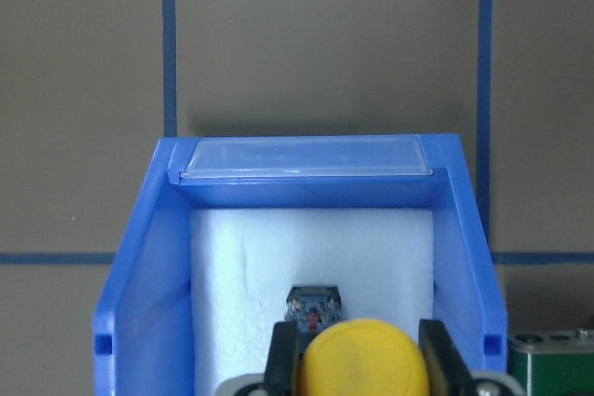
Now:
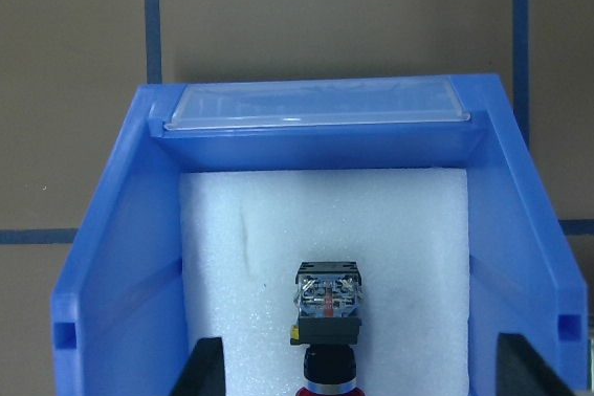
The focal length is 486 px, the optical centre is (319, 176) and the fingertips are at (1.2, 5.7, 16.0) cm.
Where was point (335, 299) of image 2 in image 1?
[318, 317]
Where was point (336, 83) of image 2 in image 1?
[325, 139]
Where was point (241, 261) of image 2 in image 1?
[241, 283]
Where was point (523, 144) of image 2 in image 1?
[471, 193]
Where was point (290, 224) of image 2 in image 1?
[283, 254]
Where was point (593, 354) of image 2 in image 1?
[530, 366]
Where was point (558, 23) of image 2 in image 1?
[516, 85]
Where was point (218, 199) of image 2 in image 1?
[223, 232]
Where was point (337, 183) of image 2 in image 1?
[324, 221]
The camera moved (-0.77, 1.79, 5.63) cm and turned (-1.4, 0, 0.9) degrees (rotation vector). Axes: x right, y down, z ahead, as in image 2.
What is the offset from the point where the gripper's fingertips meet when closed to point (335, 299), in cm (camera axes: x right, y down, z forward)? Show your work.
Same point in image 1: (318, 317)
Lens distortion: small
With the camera's turn undone = (318, 317) rotated by (1.4, 0, -0.9) degrees = (320, 304)
Disparity in x = 320 - 335 = -15 px
Pixels from centre = 320 - 319 = 1 px
Depth = (focal length · move right - pixels from centre · move ahead) / disparity = (486 · (-0.77) - 1 · 5.63) / (-15) = (-374.22 - 5.63) / (-15) = -379.85 / (-15) = 25.3 cm
Right of the camera = (x - centre x) · depth / focal length = (335 - 319) · 25.3 / 486 = 0.8 cm
Down from the camera = (y - centre y) · depth / focal length = (299 - 176) · 25.3 / 486 = 6.4 cm
Offset = (right, down, depth) - fingertips = (0.8, 6.4, 25.3) - (1.2, 5.7, 16.0) = (-0.4, 0.7, 9.3) cm
Between the fingers? no
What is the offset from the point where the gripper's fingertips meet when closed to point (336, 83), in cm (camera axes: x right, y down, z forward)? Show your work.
Same point in image 1: (325, 139)
Lens distortion: small
With the camera's turn undone = (325, 139) rotated by (1.4, 0, -0.9) degrees = (324, 127)
Disparity in y = 127 - 83 = 44 px
Pixels from centre = 127 - 176 = -49 px
Depth = (focal length · move down - pixels from centre · move ahead) / disparity = (486 · 1.79 - (-49) · 5.63) / 44 = (869.94 - (-275.87)) / 44 = 1145.81 / 44 = 26.0 cm
Right of the camera = (x - centre x) · depth / focal length = (336 - 319) · 26.0 / 486 = 0.9 cm
Down from the camera = (y - centre y) · depth / focal length = (83 - 176) · 26.0 / 486 = -5.0 cm
Offset = (right, down, depth) - fingertips = (0.9, -5.0, 26.0) - (1.2, 5.7, 16.0) = (-0.3, -10.7, 10.0) cm
Between the fingers? no
